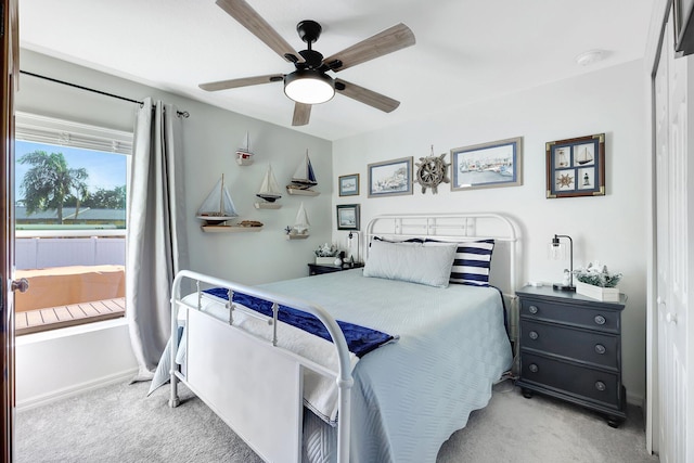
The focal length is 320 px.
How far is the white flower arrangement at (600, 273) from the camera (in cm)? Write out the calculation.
Edge pixels: (575, 270), (619, 282)
Real span ≈ 30.4 cm
Span in pixels = √((619 − 575)² + (282 − 270)²) = 46 px
Distance = focal length × real span / span in pixels = 320 × 30.4 / 46 = 211.5 cm
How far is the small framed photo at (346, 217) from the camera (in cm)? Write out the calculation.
Edge pixels: (348, 204), (348, 230)
Real span ≈ 33.0 cm
Span in pixels = 230 − 204 = 26 px
Distance = focal length × real span / span in pixels = 320 × 33.0 / 26 = 406.2 cm
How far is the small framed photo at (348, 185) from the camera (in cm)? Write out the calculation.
Edge pixels: (348, 174), (348, 196)
Real span ≈ 27.5 cm
Span in pixels = 196 − 174 = 22 px
Distance = focal length × real span / span in pixels = 320 × 27.5 / 22 = 400.0 cm
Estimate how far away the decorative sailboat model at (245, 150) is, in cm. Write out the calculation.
Edge pixels: (246, 132), (247, 165)
Real span ≈ 33.1 cm
Span in pixels = √((247 − 246)² + (165 − 132)²) = 33 px
Distance = focal length × real span / span in pixels = 320 × 33.1 / 33 = 321.0 cm
